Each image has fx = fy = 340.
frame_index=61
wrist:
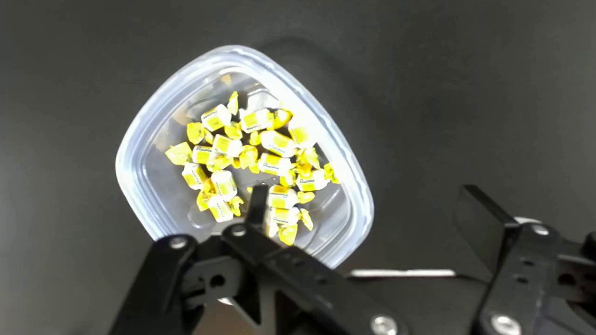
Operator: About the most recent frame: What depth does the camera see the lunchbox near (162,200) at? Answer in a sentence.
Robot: Relative to the camera, the lunchbox near (162,200) sits at a depth of 0.285 m.
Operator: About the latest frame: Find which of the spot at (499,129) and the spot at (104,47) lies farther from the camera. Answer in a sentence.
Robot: Of the pair the spot at (499,129) and the spot at (104,47), the one farther out is the spot at (104,47).
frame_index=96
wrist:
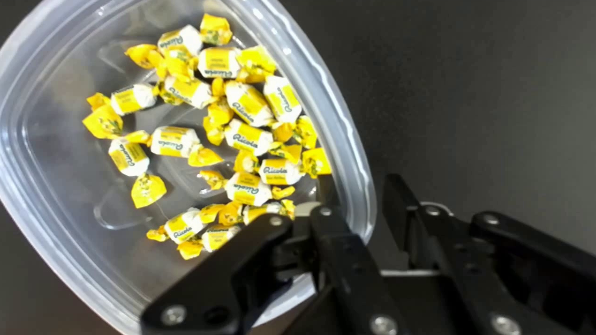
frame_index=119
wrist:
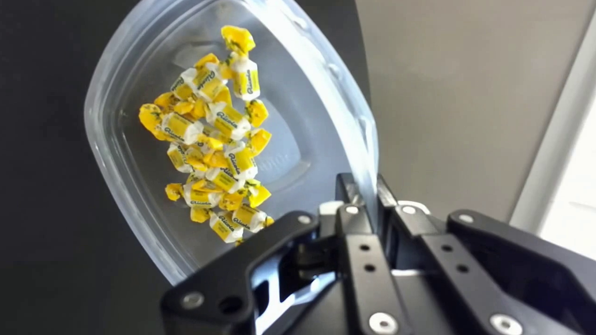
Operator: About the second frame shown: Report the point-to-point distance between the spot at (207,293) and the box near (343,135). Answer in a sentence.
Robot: The spot at (207,293) and the box near (343,135) sit about 0.092 m from each other.
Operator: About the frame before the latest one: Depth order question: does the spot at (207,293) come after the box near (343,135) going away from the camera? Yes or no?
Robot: no
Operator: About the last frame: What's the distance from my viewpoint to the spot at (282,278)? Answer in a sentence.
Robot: Looking through the camera, the spot at (282,278) is about 0.118 m away.
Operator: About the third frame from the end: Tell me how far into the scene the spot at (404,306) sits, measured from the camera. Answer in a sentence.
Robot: The spot at (404,306) appears at a camera distance of 0.084 m.
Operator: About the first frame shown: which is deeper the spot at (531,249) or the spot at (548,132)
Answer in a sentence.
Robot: Of the spot at (531,249) and the spot at (548,132), the one sitting further away is the spot at (548,132).
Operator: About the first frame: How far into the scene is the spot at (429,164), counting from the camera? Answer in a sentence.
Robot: The distance from the camera to the spot at (429,164) is 0.280 m.
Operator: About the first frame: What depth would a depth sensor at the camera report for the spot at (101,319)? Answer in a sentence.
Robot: The camera is separated from the spot at (101,319) by 0.446 m.
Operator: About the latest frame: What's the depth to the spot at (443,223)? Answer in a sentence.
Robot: The depth of the spot at (443,223) is 0.128 m.
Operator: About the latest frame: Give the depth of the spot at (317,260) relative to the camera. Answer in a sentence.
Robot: From the lens, the spot at (317,260) is about 0.124 m away.
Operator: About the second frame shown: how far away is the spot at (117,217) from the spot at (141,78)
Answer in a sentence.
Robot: From the spot at (141,78) to the spot at (117,217) it is 0.093 m.
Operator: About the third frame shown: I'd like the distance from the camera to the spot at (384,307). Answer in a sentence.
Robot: The distance from the camera to the spot at (384,307) is 0.073 m.
